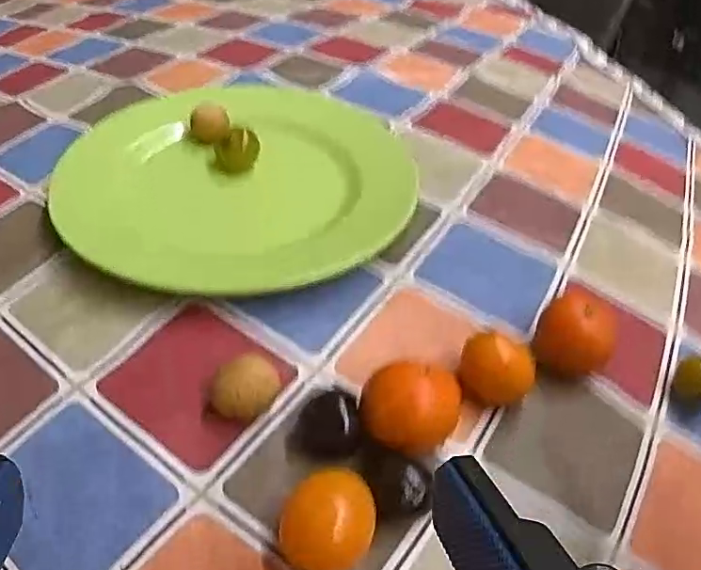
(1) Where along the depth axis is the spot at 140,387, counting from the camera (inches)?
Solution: Approx. 9.3 inches
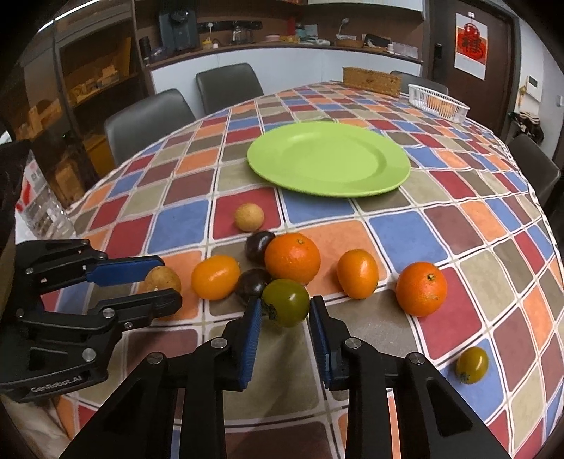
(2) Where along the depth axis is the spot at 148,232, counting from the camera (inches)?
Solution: Approx. 8.4 inches
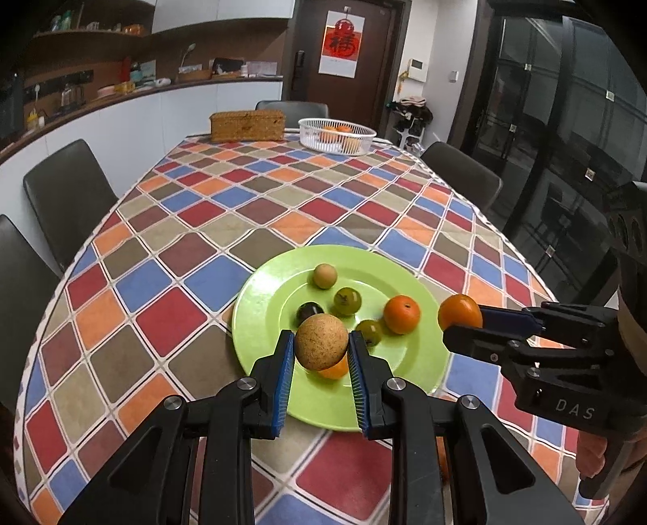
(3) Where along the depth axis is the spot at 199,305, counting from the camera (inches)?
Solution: Approx. 9.7 inches
